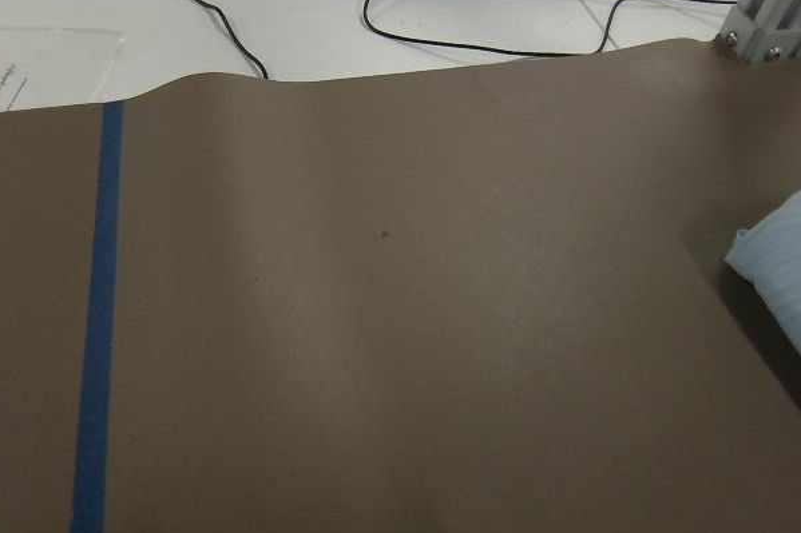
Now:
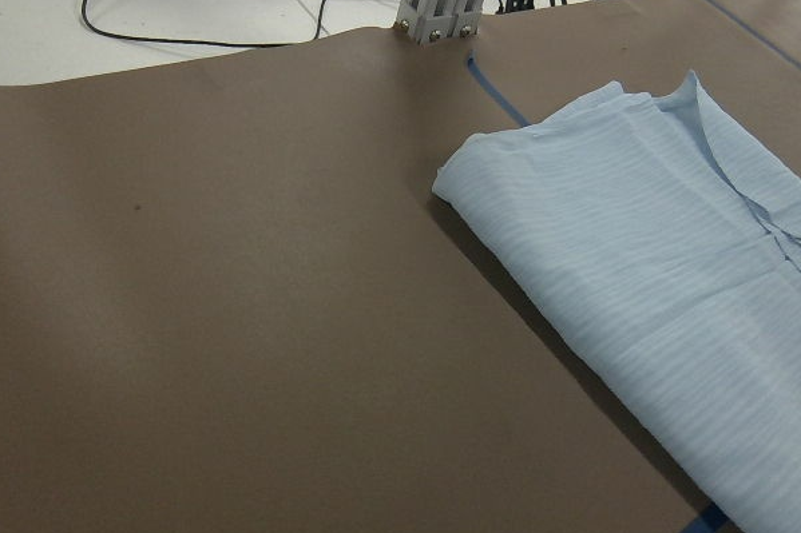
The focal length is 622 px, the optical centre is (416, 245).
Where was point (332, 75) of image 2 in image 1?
[629, 95]
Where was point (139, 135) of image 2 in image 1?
[400, 148]
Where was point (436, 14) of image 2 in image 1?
[781, 26]
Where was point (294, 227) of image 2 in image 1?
[563, 286]
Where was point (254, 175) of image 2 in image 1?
[521, 211]
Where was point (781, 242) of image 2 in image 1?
out of view
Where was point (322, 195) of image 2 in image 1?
[603, 249]
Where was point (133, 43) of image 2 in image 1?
[407, 44]
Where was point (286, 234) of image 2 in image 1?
[552, 294]
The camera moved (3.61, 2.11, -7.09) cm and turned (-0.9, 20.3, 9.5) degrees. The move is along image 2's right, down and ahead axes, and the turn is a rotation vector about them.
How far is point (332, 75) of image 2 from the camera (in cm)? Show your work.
In image 1: (629, 95)
Lens distortion: small
Without the rotation = (629, 95) rotated by (0.9, -20.3, -9.5) degrees = (375, 78)
Shift in x = 375 − 332 = 43 px
Pixels from centre = 375 − 416 = -41 px
Depth = (focal length × move right − pixels from centre × move ahead) ÷ shift = (622 × 3.61 − (-41) × (-7.09)) ÷ 43 = (2245.42 − 290.69) ÷ 43 = 1954.73 ÷ 43 = 45.5 cm
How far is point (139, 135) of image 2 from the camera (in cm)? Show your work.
In image 1: (400, 148)
Lens distortion: small
Without the rotation = (400, 148) rotated by (0.9, -20.3, -9.5) degrees = (149, 153)
Shift in y = 153 − 135 = 18 px
Pixels from centre = 153 − 245 = -92 px
Depth = (focal length × move down − pixels from centre × move ahead) ÷ shift = (622 × 2.11 − (-92) × (-7.09)) ÷ 18 = (1312.42 − 652.28) ÷ 18 = 660.14 ÷ 18 = 36.7 cm
